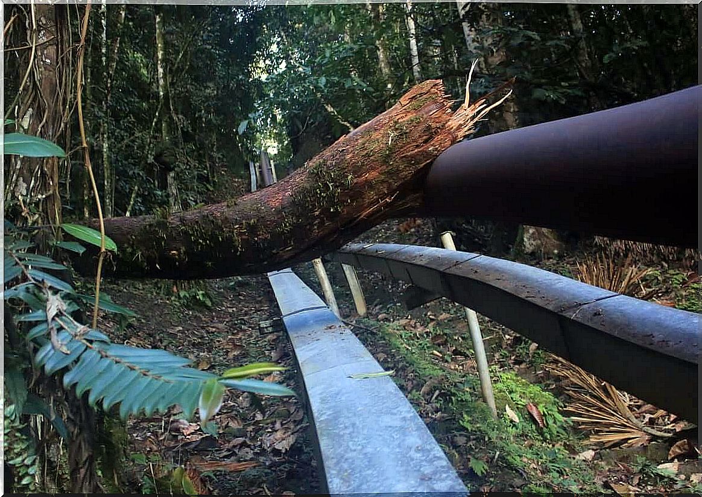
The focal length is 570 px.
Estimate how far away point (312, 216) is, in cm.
224.7
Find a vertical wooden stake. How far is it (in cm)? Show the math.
Position in the image: (476, 342)
Opposite edges: (448, 231), (496, 418)
Size in the image = √((496 - 448)² + (418 - 231)²) = 193 px
True size ≈ 97.6 cm
Distance from the camera = focal length × true size / size in the image = 570 × 97.6 / 193 = 288.2 cm
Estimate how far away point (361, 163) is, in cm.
220.2
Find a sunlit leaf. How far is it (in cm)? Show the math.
Position in the image: (259, 386)
Opposite edges: (219, 381), (294, 392)
Size in the image = √((294 - 219)² + (392 - 381)²) = 76 px
True size ≈ 13.2 cm
Distance from the camera = focal length × true size / size in the image = 570 × 13.2 / 76 = 99.0 cm
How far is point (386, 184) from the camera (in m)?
2.19
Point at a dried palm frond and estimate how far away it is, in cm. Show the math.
Position in the image: (602, 408)
Opposite edges: (551, 363), (645, 443)
Size in the image = √((645 - 551)² + (443 - 363)²) = 123 px
True size ≈ 59.5 cm
Distance from the camera = focal length × true size / size in the image = 570 × 59.5 / 123 = 275.7 cm
